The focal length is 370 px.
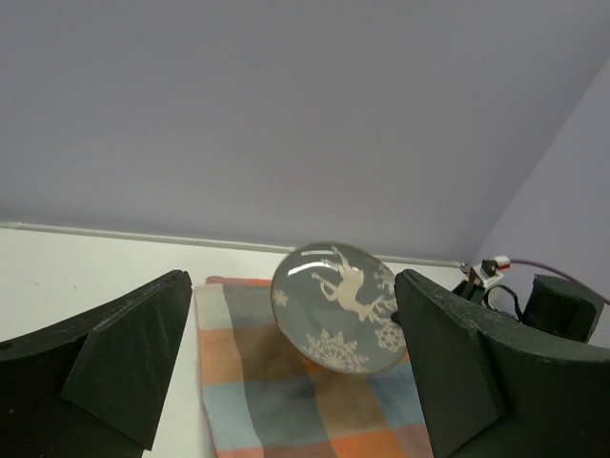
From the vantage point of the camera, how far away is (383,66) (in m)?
0.670

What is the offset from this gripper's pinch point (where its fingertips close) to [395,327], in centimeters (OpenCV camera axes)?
(12.8, 11.4, 37.3)

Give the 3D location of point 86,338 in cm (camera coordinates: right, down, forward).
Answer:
(-4.9, 2.3, 8.2)

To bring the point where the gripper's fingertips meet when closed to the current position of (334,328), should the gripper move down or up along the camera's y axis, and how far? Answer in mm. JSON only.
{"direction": "down", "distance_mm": 110}

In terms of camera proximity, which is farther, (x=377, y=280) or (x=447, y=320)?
(x=377, y=280)

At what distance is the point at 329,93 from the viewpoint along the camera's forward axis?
67.7 cm

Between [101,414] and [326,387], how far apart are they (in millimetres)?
518

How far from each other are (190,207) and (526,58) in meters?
0.733

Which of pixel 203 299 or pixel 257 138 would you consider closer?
pixel 203 299

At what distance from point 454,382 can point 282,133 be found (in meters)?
0.651

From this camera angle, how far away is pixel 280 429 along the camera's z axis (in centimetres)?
48.5

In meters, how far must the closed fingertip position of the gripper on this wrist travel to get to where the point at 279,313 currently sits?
0.334

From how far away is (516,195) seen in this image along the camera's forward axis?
0.969 m

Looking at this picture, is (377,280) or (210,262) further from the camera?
(210,262)

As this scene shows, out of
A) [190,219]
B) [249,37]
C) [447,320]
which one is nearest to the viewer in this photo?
[447,320]

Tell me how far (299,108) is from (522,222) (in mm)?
656

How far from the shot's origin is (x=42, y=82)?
1.806 ft

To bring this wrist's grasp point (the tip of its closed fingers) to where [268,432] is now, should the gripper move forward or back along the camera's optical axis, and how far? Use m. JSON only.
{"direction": "forward", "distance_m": 0.327}

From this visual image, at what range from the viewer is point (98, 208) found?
0.693m

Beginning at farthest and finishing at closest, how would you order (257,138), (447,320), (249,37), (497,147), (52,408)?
(497,147), (257,138), (249,37), (447,320), (52,408)

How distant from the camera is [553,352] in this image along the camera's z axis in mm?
64

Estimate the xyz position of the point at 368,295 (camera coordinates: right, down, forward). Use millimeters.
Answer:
(90, 90, 553)

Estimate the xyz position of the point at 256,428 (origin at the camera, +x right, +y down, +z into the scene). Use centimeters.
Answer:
(-6.5, 24.9, 47.5)

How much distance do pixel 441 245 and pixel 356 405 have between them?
0.592 meters

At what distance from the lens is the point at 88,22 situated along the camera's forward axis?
1.708 feet

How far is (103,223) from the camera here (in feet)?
2.341

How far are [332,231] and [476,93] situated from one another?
0.420 meters
